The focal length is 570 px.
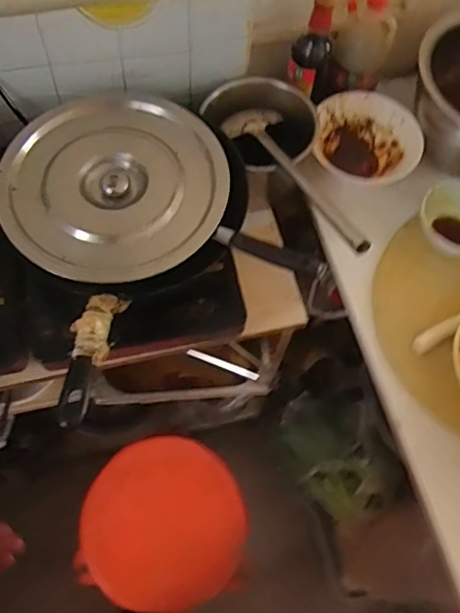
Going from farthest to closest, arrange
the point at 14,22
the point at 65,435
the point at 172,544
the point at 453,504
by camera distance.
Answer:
the point at 65,435 > the point at 172,544 > the point at 453,504 > the point at 14,22

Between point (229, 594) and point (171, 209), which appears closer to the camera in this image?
point (171, 209)

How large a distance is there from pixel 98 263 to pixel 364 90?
0.508m

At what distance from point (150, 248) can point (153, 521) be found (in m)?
0.477

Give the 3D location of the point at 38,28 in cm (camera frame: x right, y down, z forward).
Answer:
(-24.0, -34.6, 68.0)

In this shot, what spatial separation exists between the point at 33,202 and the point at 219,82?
0.325 metres

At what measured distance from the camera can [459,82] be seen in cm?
92.7

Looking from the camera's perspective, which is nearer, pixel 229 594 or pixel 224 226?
pixel 224 226

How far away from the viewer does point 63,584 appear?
1149mm

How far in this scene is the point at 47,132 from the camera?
719 millimetres

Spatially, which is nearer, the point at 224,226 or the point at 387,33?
the point at 224,226

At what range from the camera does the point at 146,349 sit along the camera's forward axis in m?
0.737

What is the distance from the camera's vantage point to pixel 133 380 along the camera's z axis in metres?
0.836

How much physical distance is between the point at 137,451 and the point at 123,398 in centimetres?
16.4

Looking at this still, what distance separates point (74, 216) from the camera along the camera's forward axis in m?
0.701

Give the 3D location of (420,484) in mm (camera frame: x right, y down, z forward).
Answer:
(243, 227, 746)

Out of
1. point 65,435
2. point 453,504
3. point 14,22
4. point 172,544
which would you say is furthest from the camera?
point 65,435

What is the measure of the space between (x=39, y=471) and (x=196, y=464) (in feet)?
1.267

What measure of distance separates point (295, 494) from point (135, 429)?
0.352 metres

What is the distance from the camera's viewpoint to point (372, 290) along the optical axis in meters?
0.803

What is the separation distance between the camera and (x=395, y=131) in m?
0.863

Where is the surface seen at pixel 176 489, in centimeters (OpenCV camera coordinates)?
(-8.8, 29.5, 92.9)

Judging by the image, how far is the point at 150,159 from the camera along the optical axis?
0.711m
